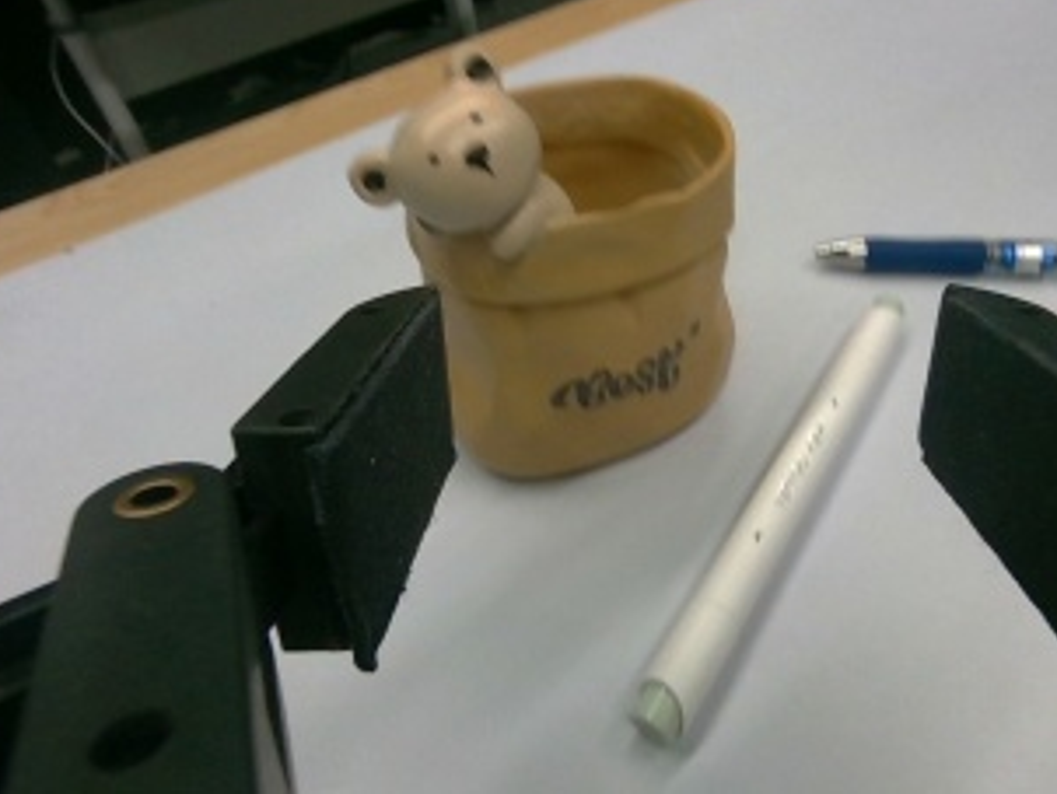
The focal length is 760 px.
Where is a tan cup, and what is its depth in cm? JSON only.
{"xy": [589, 327], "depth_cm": 16.6}
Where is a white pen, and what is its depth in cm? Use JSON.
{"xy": [687, 666], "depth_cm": 15.7}
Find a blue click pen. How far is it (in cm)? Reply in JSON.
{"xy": [964, 257], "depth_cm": 24.8}
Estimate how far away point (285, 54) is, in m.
1.85
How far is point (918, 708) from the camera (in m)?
0.16
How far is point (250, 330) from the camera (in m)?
0.25
